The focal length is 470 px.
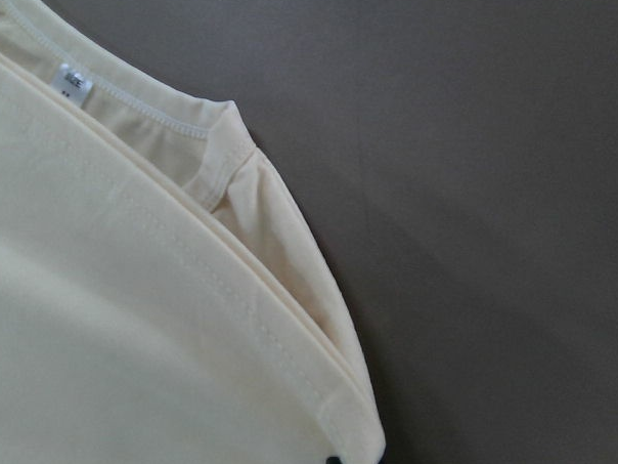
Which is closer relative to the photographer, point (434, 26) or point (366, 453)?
point (366, 453)

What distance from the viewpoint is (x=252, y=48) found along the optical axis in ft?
0.662

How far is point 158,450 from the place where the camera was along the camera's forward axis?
187 millimetres

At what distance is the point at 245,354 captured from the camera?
0.578ft

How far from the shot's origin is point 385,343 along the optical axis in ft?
0.601

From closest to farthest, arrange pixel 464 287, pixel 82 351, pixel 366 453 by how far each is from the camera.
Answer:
1. pixel 366 453
2. pixel 464 287
3. pixel 82 351

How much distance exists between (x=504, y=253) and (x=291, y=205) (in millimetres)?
84

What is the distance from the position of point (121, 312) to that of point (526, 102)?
0.592 ft

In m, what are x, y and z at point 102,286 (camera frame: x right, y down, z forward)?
(-0.087, 0.023, 0.200)

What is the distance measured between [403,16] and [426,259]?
98 millimetres

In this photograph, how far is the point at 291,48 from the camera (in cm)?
19.8

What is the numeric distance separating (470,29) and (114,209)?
0.162 m

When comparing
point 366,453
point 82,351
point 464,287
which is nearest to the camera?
point 366,453

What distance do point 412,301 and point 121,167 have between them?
5.19 inches

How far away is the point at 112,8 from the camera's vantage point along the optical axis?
0.713ft

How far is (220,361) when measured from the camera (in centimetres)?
18.0

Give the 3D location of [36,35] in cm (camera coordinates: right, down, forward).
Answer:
(-12.6, -9.1, 21.9)

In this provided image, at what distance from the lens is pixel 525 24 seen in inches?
7.07

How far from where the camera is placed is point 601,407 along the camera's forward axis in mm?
167

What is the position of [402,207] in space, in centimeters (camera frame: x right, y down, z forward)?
(3.7, -1.0, 18.4)

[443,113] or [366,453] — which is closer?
[366,453]

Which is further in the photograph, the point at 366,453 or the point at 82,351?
the point at 82,351

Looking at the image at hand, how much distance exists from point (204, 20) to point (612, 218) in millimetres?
182
